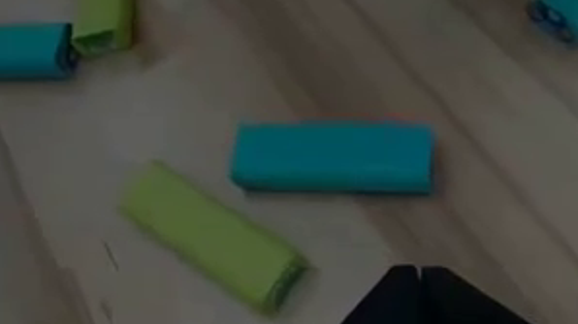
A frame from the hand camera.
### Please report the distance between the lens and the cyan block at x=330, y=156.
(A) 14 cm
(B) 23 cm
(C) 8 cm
(B) 23 cm

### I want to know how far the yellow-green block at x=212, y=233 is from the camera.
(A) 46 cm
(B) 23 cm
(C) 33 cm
(B) 23 cm

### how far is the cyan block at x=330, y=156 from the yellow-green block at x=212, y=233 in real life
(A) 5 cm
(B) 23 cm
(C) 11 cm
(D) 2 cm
(A) 5 cm

